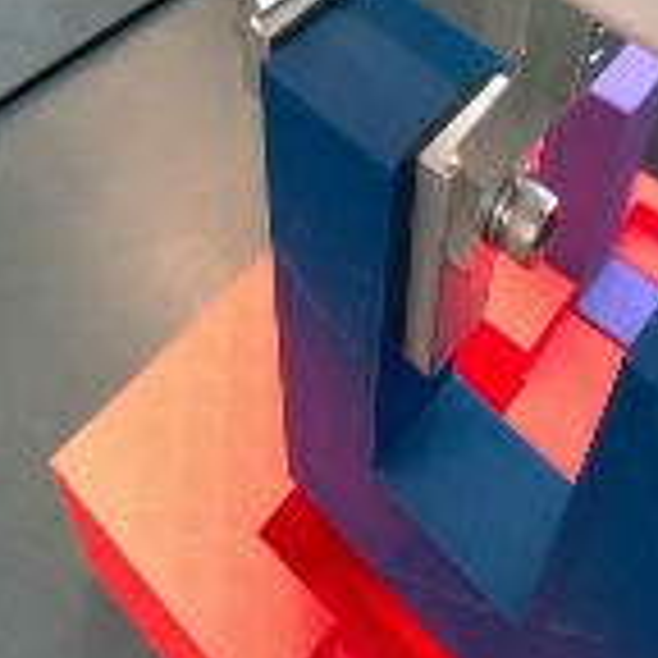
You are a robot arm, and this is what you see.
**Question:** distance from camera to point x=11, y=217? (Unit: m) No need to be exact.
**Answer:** 0.36 m

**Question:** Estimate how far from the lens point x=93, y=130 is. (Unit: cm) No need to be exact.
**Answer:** 40 cm

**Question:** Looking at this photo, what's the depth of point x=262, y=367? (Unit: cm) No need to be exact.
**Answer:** 24 cm

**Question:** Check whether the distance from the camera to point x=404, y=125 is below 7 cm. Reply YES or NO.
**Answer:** NO

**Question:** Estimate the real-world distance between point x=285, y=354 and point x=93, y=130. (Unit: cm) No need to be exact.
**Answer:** 27 cm

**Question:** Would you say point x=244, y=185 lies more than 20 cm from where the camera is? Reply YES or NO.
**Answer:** YES

